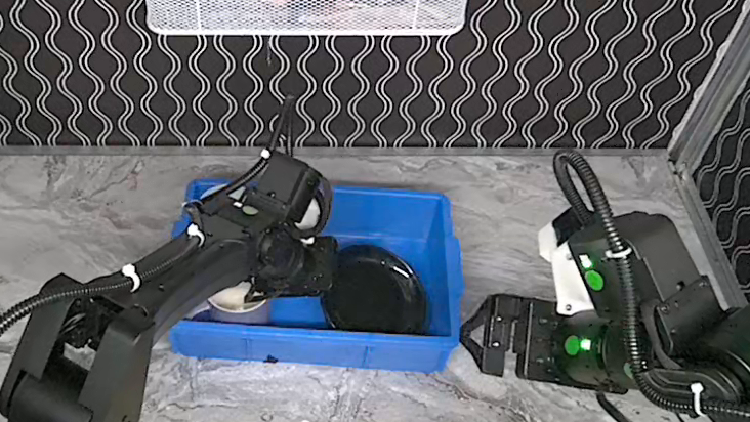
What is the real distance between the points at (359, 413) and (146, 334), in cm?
46.3
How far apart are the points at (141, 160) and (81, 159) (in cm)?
9.6
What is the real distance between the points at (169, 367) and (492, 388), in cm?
41.3
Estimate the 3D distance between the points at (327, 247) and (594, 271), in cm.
39.9
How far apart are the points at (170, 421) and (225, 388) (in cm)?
7.9
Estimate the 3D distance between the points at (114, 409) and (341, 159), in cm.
74.6
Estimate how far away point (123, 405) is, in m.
0.57
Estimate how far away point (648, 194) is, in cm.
117.6
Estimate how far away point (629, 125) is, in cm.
122.6
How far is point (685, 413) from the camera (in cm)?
47.6
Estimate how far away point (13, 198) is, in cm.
116.6
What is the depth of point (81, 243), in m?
1.11
